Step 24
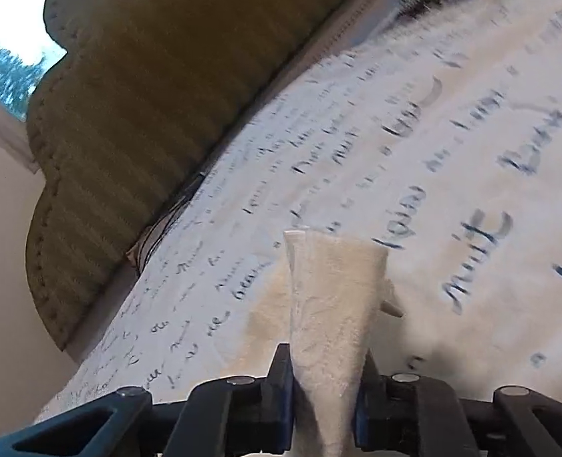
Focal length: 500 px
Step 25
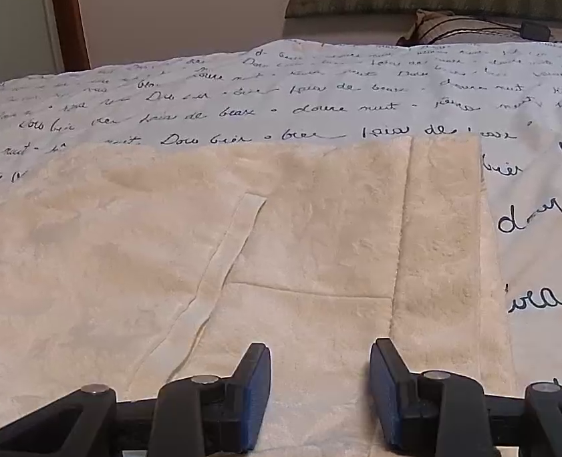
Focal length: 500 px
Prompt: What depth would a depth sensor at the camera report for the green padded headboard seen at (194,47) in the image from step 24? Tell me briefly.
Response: Maybe 149.2 cm.

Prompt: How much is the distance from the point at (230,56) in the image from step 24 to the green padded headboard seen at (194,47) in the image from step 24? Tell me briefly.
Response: The distance is about 12.0 cm.

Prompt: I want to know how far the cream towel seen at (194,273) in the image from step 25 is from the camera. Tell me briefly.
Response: The depth is 18.1 cm.

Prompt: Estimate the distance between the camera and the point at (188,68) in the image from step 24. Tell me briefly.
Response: That's 149.5 cm.

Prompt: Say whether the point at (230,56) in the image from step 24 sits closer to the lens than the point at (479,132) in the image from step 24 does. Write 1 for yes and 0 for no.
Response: 0

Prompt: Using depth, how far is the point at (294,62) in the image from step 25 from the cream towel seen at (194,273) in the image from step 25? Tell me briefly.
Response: 50.3 cm

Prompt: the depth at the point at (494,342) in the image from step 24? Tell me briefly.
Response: Approximately 15.2 cm.

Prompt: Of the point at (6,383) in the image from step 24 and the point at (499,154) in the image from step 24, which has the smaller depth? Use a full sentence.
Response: The closer one is the point at (499,154) in the image from step 24.

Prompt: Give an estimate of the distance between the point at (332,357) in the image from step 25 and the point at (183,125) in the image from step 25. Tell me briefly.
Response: About 34.8 cm apart.

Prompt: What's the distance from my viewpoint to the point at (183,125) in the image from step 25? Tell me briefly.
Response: Close to 44.8 cm.

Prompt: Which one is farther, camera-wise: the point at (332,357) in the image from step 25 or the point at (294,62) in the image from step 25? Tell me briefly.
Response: The point at (294,62) in the image from step 25.

